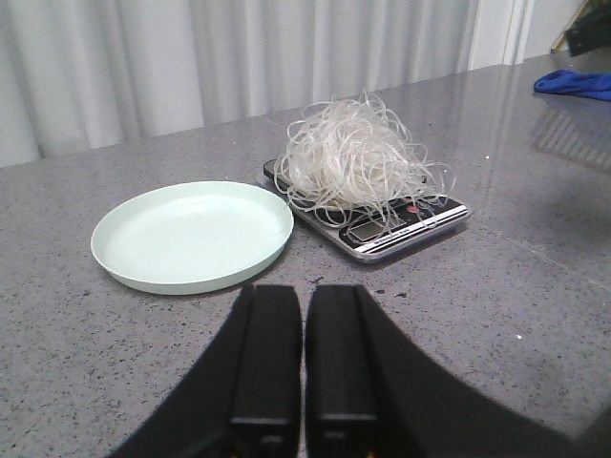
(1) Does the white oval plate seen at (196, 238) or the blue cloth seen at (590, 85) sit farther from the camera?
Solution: The blue cloth.
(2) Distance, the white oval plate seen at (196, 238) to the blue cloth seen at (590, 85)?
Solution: ~32 in.
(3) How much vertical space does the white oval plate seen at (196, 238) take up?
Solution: ~1 in.
